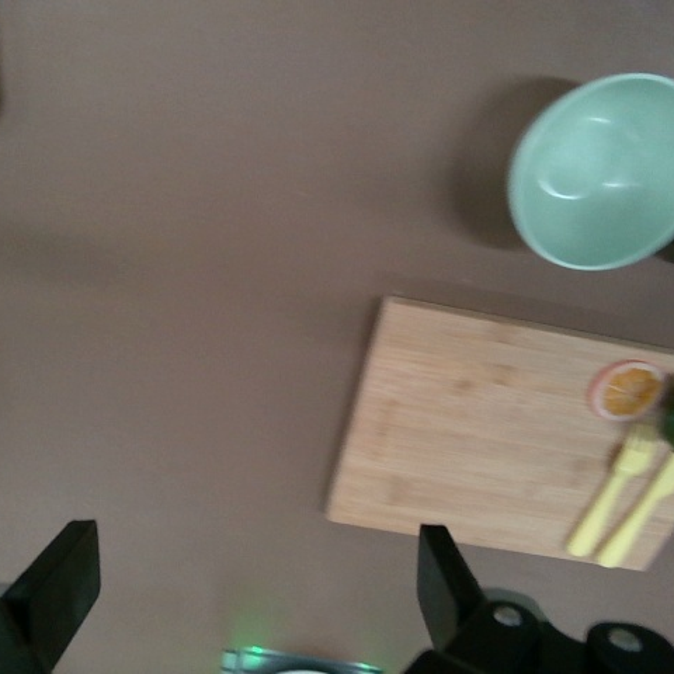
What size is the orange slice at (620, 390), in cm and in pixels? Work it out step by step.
Physical size ≈ 6.0 cm
Edges: (589, 390), (663, 390)
Size in pixels = 663 − 589 = 74 px
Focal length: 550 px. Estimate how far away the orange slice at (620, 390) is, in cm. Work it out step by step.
Distance from the camera = focal length × physical size ÷ size in pixels = 550 × 6.0 ÷ 74 = 44.6 cm
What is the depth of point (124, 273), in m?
0.437
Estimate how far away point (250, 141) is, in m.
0.387
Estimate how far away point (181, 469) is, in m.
0.526
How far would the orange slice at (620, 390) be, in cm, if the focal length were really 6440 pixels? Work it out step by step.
Distance from the camera = focal length × physical size ÷ size in pixels = 6440 × 6.0 ÷ 74 = 522.2 cm
